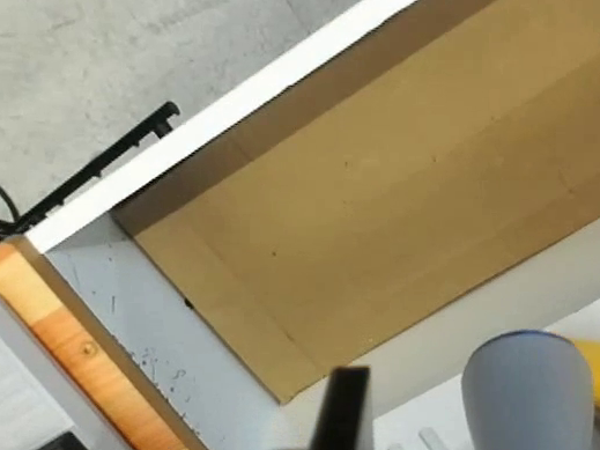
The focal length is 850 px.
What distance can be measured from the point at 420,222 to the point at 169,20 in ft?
1.896

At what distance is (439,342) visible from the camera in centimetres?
43.5

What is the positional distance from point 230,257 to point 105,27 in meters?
0.566

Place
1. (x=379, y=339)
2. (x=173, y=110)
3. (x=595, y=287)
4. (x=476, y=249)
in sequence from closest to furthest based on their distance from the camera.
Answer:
1. (x=595, y=287)
2. (x=476, y=249)
3. (x=379, y=339)
4. (x=173, y=110)

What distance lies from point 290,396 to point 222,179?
0.138 m

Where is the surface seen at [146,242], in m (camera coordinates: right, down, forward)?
(-0.083, 0.011, 0.496)

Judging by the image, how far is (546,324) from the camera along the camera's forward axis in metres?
0.368

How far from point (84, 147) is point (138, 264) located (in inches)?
22.67

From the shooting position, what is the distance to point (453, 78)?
434 millimetres

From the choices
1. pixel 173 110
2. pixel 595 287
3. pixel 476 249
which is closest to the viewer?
pixel 595 287

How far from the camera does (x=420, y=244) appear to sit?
1.539 feet

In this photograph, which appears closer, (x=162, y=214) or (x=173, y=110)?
(x=162, y=214)

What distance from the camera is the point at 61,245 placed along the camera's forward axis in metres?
0.431

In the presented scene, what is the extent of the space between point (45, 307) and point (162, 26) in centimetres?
59.8

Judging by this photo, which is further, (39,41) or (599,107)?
(39,41)

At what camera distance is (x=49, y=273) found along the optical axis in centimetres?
42.7

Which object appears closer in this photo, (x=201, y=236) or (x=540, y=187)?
(x=540, y=187)

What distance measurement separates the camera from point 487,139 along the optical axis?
44.2cm

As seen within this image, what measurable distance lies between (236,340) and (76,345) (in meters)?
0.108

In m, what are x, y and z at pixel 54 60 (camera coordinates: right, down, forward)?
(-0.258, -0.175, 1.011)

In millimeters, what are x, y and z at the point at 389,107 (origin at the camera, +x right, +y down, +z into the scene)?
(47, -61, 445)

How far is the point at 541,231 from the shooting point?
17.88 inches

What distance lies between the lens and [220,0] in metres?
0.943
